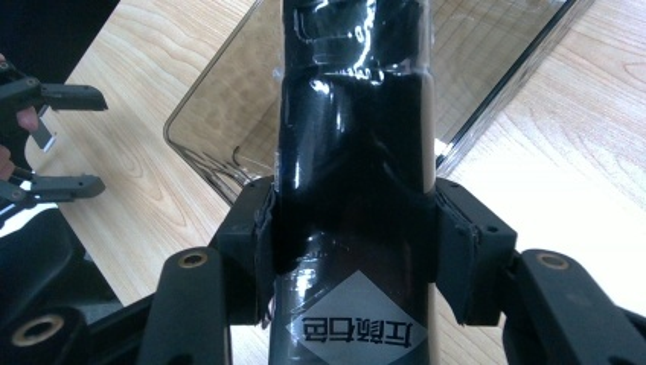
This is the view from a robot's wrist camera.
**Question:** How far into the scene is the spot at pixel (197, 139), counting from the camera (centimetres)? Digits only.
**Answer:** 24.0

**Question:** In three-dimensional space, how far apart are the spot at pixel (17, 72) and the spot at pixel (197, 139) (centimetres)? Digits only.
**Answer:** 15.2

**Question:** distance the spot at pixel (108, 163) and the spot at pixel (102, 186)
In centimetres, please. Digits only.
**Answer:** 10.8

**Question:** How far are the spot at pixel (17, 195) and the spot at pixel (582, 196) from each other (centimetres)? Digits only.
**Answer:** 36.2

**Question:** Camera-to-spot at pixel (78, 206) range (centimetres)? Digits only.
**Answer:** 34.8

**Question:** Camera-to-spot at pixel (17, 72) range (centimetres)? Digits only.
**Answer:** 25.1

